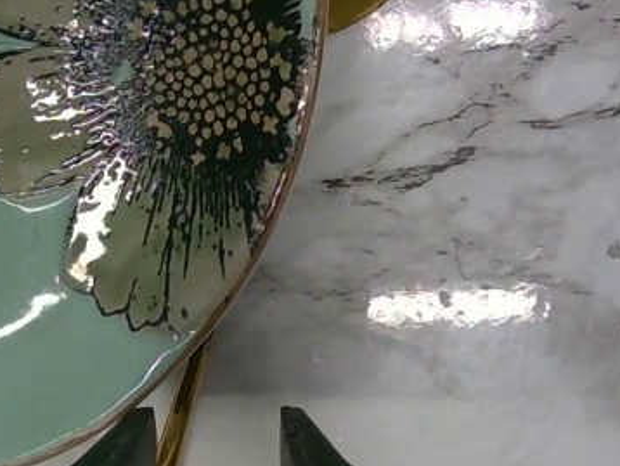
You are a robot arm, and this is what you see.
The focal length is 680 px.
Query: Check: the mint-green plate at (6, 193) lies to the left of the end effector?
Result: Yep
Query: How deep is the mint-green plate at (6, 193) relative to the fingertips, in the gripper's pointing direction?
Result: Around 2.7 centimeters forward.
